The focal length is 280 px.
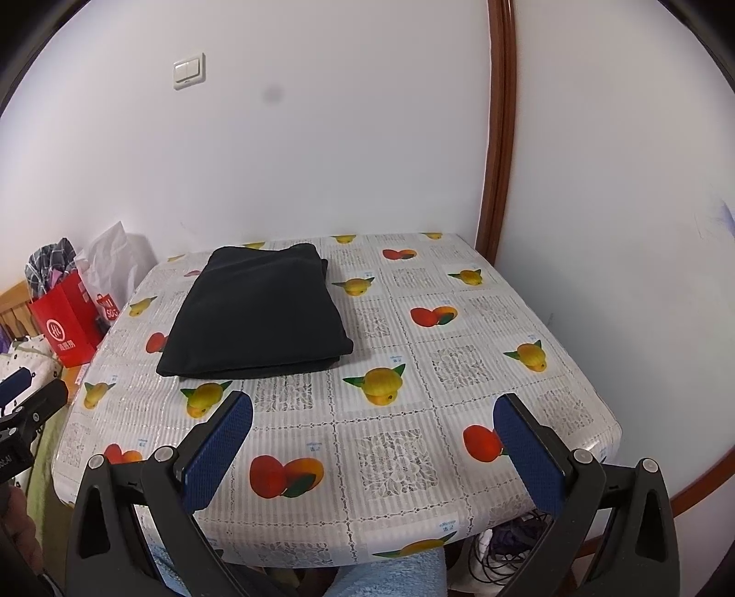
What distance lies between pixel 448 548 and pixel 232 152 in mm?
870

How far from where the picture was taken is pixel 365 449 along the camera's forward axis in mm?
289

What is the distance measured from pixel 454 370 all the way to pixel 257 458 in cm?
28.4

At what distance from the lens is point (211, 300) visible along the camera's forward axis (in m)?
0.411

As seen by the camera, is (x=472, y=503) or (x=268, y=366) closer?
(x=472, y=503)

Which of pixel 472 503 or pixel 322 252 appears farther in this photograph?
pixel 322 252

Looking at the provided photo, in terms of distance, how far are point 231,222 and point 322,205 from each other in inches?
10.02

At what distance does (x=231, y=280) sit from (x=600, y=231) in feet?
2.436

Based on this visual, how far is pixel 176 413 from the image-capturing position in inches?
11.85

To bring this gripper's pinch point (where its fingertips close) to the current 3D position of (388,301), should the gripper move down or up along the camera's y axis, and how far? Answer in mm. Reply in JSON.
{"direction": "up", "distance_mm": 52}

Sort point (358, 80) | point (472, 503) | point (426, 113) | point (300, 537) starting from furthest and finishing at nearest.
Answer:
point (426, 113), point (358, 80), point (472, 503), point (300, 537)

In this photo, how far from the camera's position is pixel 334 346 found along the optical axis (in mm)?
375

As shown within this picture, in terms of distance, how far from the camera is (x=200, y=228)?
2.165 feet

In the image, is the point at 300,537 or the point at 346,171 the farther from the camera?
the point at 346,171

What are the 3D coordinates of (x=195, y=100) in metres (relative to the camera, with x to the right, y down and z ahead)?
(-0.446, -0.527, 0.459)

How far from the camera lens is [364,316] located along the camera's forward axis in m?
0.485

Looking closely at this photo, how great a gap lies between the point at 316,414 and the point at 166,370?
0.770ft

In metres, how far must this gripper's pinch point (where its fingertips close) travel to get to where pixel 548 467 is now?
0.085

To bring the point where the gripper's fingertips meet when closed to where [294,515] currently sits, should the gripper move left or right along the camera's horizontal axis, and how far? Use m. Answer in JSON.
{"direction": "left", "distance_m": 0.078}

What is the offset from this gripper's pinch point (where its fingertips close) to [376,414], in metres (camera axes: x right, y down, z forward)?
(0.004, 0.091, 0.199)

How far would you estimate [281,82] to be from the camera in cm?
50.0

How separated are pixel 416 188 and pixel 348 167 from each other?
0.200m

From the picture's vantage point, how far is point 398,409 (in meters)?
0.335

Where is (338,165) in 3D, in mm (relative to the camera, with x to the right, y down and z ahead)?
(-87, -371, 660)

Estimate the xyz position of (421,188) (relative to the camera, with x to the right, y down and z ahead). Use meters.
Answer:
(0.138, -0.339, 0.737)

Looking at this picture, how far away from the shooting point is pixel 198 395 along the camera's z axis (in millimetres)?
331

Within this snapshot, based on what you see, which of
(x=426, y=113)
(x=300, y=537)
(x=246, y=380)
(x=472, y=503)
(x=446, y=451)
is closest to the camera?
(x=300, y=537)
